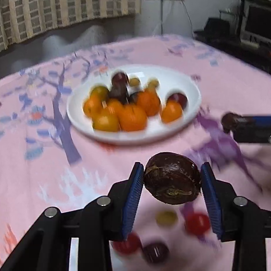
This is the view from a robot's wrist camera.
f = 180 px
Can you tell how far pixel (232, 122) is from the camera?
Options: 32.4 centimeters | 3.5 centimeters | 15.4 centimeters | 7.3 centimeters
15.4 centimeters
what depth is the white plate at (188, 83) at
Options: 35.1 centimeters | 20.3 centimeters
35.1 centimeters
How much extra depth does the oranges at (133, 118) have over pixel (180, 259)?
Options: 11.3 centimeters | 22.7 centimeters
11.3 centimeters
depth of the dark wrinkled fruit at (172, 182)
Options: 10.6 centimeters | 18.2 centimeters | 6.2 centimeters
10.6 centimeters
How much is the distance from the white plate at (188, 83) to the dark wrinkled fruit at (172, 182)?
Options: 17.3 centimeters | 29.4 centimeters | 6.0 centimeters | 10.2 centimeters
29.4 centimeters
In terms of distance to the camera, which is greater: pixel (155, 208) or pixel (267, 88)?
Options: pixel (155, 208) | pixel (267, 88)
pixel (267, 88)
